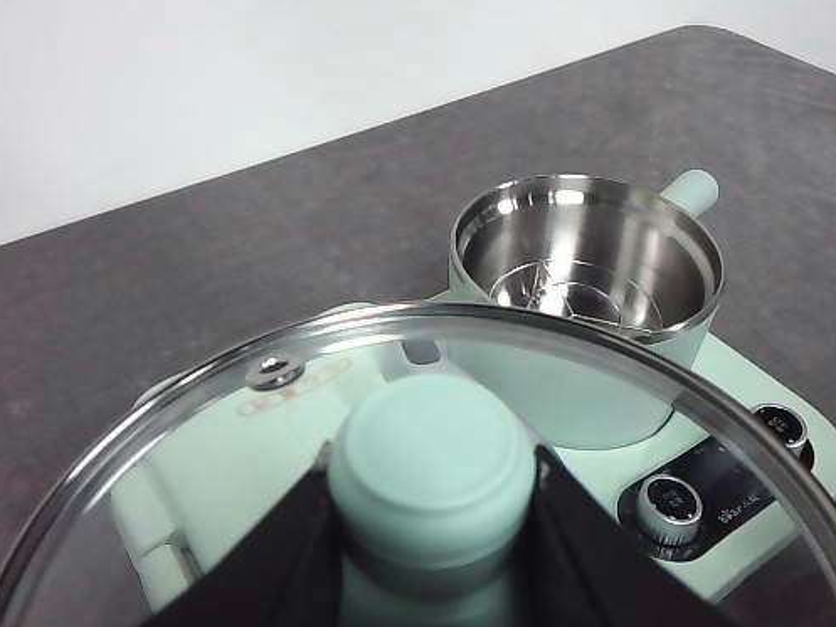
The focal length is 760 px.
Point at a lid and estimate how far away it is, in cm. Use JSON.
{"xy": [217, 442], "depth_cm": 17.5}
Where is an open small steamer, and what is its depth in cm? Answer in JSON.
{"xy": [591, 268], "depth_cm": 51.3}
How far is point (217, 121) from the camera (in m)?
0.726
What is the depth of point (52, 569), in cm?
14.8
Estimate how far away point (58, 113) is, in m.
0.638
